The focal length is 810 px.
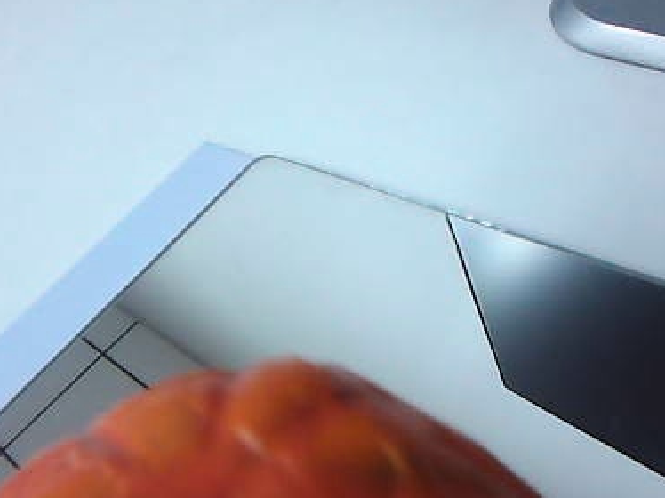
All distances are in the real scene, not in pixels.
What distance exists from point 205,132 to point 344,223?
0.244 ft

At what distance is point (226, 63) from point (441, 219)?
123mm

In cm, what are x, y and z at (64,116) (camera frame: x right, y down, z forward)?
(-9.5, -4.7, 29.4)

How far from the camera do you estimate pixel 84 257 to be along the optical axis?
232mm

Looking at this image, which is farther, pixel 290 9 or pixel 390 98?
pixel 290 9

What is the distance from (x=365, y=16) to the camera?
0.905 feet

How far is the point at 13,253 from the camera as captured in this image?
246 millimetres

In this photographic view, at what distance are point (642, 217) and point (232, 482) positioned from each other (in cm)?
13.2

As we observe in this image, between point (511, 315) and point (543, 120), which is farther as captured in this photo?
point (543, 120)

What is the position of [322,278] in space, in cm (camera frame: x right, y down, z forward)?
(-0.2, 0.7, 19.4)

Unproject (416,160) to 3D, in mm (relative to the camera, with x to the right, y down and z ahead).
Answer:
(23, -23, 215)

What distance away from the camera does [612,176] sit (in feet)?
0.617

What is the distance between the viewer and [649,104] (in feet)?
0.660

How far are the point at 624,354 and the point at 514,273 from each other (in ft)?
0.105

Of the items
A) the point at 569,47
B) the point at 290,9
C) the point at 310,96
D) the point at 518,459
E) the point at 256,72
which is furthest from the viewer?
the point at 290,9

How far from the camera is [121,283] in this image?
218 mm

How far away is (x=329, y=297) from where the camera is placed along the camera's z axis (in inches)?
7.46

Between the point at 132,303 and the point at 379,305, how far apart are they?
68 millimetres

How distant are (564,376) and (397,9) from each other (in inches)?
6.27

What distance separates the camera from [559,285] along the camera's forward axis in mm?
170

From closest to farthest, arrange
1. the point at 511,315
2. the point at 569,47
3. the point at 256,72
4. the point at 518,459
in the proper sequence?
the point at 518,459, the point at 511,315, the point at 569,47, the point at 256,72

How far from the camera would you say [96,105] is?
0.293 metres

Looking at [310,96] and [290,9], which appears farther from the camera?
[290,9]
